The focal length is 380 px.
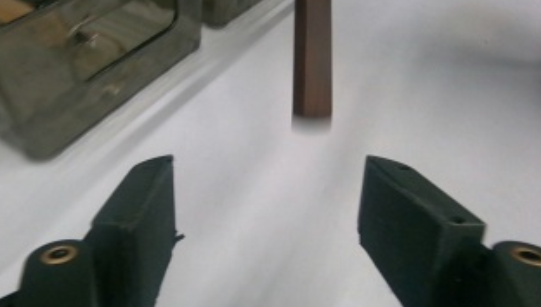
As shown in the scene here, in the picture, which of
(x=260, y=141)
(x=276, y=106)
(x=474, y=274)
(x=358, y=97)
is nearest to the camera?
(x=474, y=274)

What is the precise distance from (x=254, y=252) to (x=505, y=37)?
1.080 ft

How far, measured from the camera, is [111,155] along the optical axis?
200 millimetres

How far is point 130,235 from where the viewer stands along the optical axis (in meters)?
0.066

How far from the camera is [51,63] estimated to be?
16.2cm

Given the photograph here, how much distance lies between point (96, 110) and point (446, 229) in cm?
19.0

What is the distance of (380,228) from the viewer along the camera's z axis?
0.298 feet

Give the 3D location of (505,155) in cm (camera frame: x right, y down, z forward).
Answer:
(14.9, 0.1, 25.5)

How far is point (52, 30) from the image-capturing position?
0.155 m

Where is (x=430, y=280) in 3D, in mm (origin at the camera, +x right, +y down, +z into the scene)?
(30, 24, 74)

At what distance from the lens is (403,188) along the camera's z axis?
0.276 feet

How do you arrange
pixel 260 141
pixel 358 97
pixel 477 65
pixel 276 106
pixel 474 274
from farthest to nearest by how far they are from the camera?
pixel 477 65 → pixel 358 97 → pixel 276 106 → pixel 260 141 → pixel 474 274

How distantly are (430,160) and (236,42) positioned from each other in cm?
16.3

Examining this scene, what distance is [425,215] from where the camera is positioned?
0.076 m

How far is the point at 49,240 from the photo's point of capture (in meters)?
0.161

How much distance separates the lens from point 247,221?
18.8 cm

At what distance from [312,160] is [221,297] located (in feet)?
0.320

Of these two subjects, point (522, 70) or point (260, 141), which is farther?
point (522, 70)

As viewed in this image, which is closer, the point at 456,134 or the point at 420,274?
the point at 420,274

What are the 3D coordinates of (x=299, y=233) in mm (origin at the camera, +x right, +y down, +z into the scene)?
(14, 40, 189)

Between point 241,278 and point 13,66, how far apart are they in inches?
5.26

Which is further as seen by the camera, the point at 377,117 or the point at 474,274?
the point at 377,117
